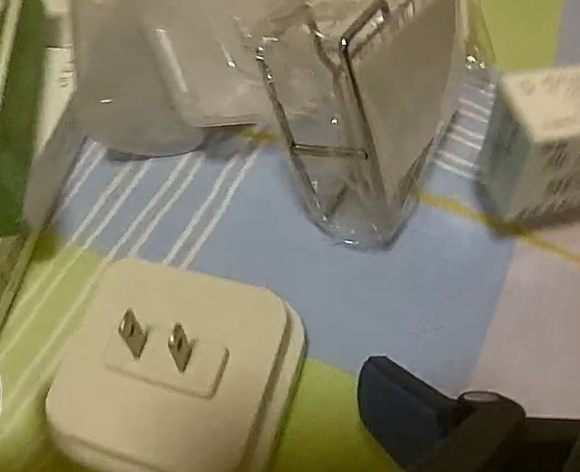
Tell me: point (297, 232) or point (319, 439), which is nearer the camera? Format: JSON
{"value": "point (319, 439)"}
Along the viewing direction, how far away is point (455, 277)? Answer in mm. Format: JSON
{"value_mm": 199}
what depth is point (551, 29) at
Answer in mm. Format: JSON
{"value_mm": 262}
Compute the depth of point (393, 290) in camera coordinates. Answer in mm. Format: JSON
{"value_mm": 197}
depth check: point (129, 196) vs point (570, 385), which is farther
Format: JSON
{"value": "point (129, 196)"}
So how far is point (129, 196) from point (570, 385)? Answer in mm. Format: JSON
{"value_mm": 164}
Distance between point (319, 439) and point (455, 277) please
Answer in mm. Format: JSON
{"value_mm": 69}
